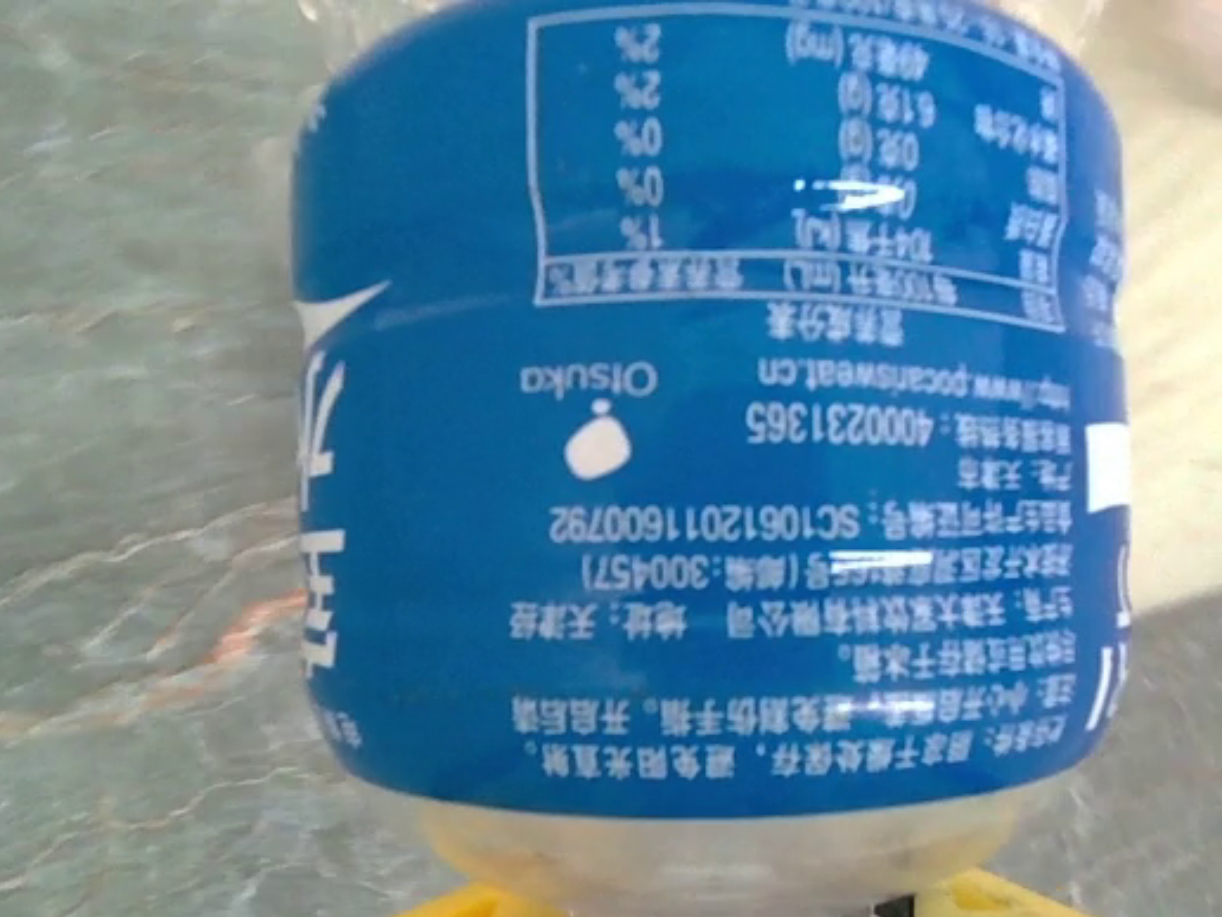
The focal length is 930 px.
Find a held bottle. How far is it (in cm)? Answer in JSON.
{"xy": [711, 404], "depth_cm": 5.4}
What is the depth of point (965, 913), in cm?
7.8
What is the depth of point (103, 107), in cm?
28.0
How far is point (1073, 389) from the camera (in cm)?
6.5
